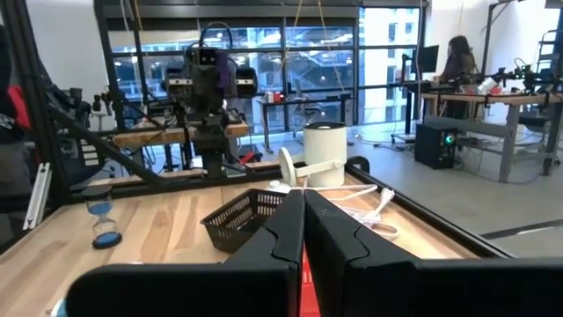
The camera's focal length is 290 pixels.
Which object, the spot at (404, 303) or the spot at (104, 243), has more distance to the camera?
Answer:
spot at (104, 243)
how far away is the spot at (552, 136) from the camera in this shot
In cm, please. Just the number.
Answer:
293
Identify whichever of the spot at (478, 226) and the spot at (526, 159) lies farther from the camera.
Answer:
spot at (526, 159)
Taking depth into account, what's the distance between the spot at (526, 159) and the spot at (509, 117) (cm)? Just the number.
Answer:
58
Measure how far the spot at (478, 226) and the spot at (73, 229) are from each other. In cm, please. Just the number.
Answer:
243
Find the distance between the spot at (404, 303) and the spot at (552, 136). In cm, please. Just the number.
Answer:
405
